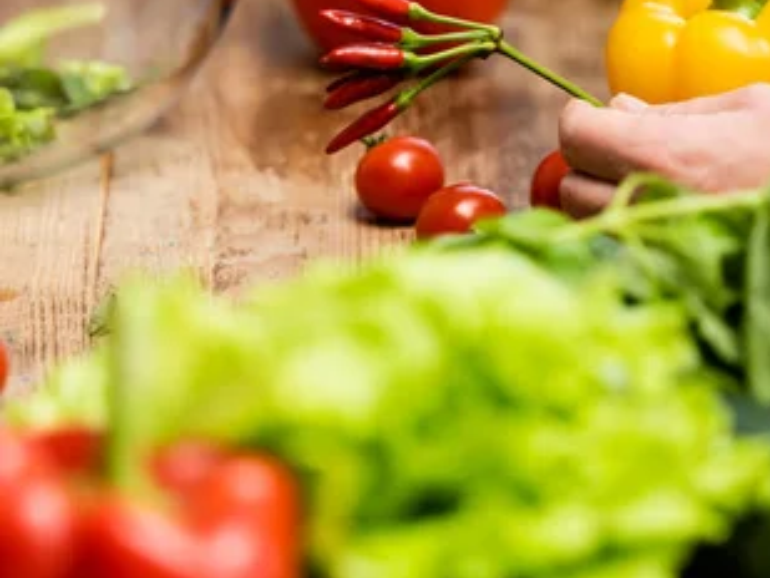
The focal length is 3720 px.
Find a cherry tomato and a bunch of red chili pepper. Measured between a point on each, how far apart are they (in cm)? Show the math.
Cherry tomato: at (457, 210), depth ≈ 117.9 cm
Bunch of red chili pepper: at (407, 58), depth ≈ 116.6 cm
Offset across the image ≈ 5.0 cm
Depth offset = 117.9 - 116.6 = 1.3 cm
Total distance = √(offset across the image² + depth offset²) = √(5.0² + 1.3²) = 5.2 cm
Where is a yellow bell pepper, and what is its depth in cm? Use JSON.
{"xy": [748, 18], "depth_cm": 126.0}
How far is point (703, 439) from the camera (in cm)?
92.1
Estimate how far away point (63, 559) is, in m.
0.862
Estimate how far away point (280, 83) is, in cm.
138.4
